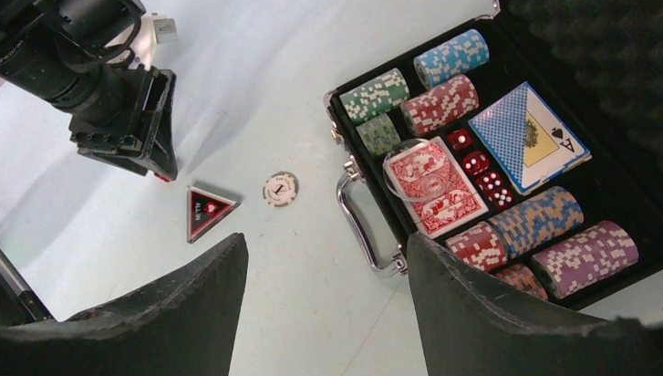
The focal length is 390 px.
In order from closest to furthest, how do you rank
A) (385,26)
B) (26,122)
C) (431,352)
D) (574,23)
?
(431,352)
(574,23)
(385,26)
(26,122)

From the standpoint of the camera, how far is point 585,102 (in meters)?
0.362

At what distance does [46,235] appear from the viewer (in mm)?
485

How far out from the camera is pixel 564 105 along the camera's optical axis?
1.197 ft

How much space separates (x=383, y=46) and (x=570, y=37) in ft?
0.658

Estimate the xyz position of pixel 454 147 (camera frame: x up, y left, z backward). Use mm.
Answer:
(40, -123, -393)

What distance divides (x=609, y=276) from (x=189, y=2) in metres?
0.623

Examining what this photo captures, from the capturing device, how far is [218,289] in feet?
0.361

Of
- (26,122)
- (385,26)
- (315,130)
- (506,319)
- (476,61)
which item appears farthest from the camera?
(26,122)

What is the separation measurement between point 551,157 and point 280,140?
28.2cm

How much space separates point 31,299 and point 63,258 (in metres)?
0.058

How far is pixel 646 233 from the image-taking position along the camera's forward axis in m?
0.325

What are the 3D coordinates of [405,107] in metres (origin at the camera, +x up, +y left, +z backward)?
(0.081, -0.074, -0.396)

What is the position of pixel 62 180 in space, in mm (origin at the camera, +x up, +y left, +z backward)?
(10, 357, -512)

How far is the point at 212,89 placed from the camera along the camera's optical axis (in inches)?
20.27

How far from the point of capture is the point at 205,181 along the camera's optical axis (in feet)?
1.527

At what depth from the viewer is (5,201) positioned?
520 mm

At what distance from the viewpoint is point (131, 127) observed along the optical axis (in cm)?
37.2

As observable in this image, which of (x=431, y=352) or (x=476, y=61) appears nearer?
(x=431, y=352)

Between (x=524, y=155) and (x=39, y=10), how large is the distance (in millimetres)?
406

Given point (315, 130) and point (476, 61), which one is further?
point (315, 130)

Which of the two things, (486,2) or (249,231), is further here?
(486,2)

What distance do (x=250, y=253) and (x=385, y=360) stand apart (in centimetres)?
17.5
